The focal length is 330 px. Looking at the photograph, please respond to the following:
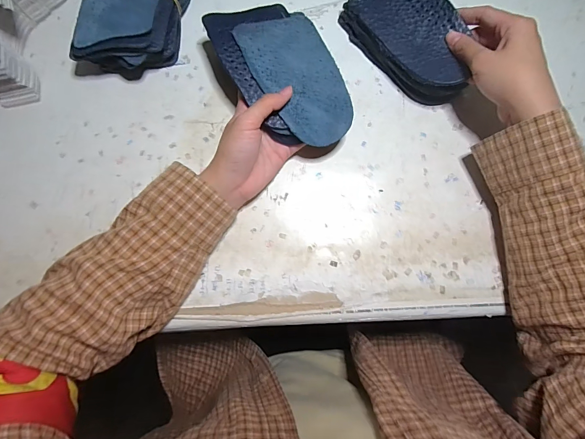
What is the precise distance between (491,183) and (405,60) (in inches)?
5.75

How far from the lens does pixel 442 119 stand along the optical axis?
353 mm

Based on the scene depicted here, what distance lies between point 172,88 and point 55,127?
13.2 cm

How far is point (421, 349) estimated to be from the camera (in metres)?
0.459

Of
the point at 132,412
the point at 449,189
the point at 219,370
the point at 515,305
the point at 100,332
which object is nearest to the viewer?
the point at 100,332

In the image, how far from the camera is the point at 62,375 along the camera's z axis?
0.920 ft

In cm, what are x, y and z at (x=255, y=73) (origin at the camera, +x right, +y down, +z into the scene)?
(-3.4, -13.9, 30.7)

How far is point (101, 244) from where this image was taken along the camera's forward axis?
0.294m

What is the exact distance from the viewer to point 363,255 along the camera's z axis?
333 mm

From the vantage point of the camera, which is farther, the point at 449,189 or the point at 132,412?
the point at 132,412

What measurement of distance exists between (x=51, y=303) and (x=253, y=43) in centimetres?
28.3

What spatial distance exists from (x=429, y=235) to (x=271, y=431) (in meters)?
0.219

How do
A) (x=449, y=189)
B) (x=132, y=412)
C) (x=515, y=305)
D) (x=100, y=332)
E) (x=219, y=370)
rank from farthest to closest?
(x=132, y=412), (x=219, y=370), (x=449, y=189), (x=515, y=305), (x=100, y=332)

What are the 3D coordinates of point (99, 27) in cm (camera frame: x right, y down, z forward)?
(-18.6, -18.5, 31.1)

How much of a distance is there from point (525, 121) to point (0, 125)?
1.699 ft

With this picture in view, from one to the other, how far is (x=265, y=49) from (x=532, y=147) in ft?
0.813

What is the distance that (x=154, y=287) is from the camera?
295 millimetres

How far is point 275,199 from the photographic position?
0.343 metres

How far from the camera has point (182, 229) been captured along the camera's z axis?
295 millimetres

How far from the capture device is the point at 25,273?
337 millimetres

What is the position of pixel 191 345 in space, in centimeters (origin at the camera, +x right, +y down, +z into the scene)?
(-15.0, 18.6, 52.3)

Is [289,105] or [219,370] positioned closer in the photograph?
[289,105]
